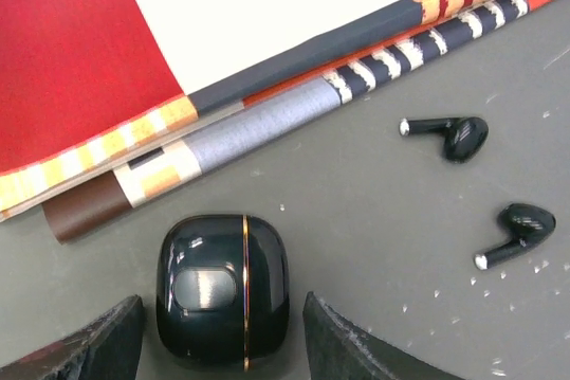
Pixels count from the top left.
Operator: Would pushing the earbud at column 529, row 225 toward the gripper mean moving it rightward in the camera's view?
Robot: no
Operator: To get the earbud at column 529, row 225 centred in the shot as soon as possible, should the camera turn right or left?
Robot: right
